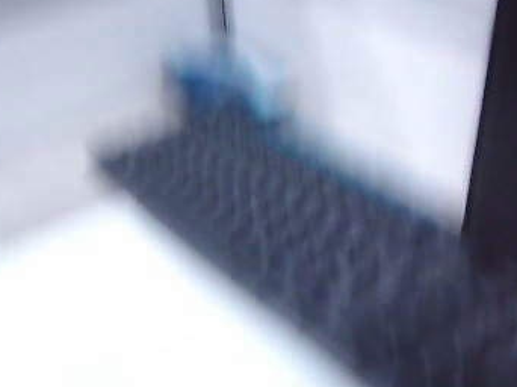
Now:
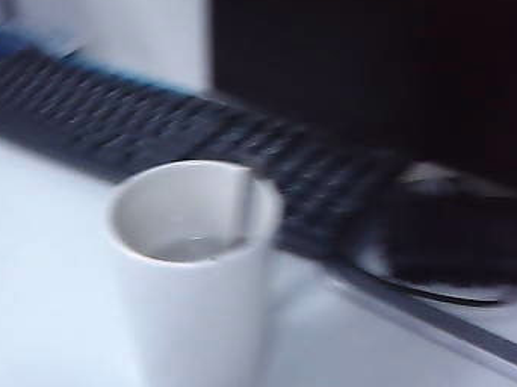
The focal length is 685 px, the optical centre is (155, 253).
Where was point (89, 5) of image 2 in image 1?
[321, 40]
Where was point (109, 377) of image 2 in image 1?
out of view
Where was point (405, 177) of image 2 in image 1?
out of view
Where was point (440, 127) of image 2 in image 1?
out of view
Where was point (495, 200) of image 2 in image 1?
out of view
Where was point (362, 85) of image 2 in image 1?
out of view
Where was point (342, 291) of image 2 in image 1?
out of view
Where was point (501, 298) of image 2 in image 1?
out of view
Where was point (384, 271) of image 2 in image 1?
out of view
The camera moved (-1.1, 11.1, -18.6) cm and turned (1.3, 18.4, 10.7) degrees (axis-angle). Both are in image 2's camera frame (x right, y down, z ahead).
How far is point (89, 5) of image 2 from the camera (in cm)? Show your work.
In image 1: (321, 40)
Lens distortion: small
With the camera's turn undone = (321, 40) rotated by (-1.3, -18.4, -10.7) degrees = (59, 54)
Disparity in y = 54 − 5 = 49 px
Pixels from centre = 54 − 253 = -199 px
Depth = (focal length × move down − pixels from centre × move ahead) ÷ disparity = (685 × 11.1 − (-199) × (-18.6)) ÷ 49 = (7603.5 − 3701.4) ÷ 49 = 3902.1 ÷ 49 = 79.6 cm
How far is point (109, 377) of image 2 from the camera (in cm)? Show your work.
In image 1: out of view, so can't triangulate
Depth by eye ≈ 41.1 cm
